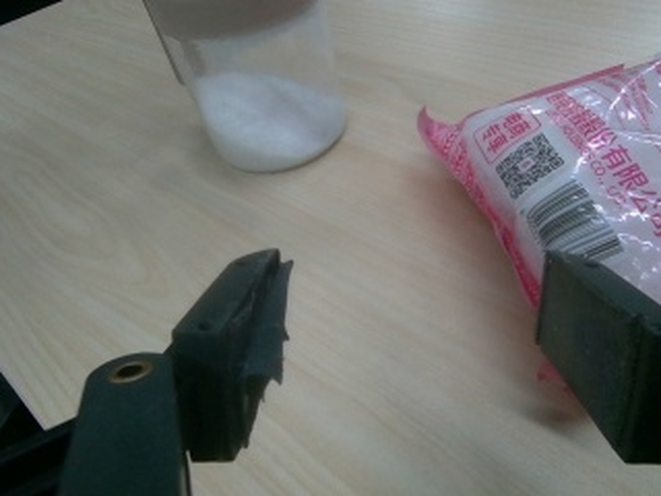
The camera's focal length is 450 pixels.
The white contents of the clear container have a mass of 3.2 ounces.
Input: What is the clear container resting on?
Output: It is resting on the light wooden surface.
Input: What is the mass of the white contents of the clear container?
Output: The white contents have a mass of 3.2 ounces.
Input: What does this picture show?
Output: A black two-jawed gripper is held over a light wooden surface with a clear container of white powder or grains and a pink and white plastic package on it.
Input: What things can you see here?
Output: Gripper jaws, clear container with white contents, pink and white package, wooden surface
Input: Compare the depth of pixel [521, 391] and pixel [98, 474]; which is closer to the camera? Format: JSON
Output: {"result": "pixel [98, 474]"}
Input: Need to know the nearer one: the bag at pixel [645, 176] or the jar at pixel [257, 94]. Format: JSON
Output: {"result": "bag"}
